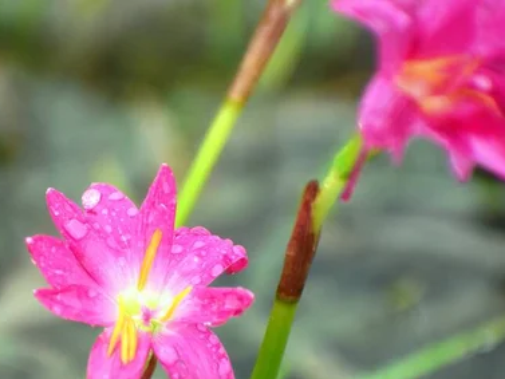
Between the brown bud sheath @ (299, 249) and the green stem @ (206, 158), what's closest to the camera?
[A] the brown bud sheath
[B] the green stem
[A] the brown bud sheath
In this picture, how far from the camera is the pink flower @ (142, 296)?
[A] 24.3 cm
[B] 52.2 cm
[A] 24.3 cm
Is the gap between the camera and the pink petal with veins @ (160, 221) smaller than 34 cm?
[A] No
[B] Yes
[B] Yes
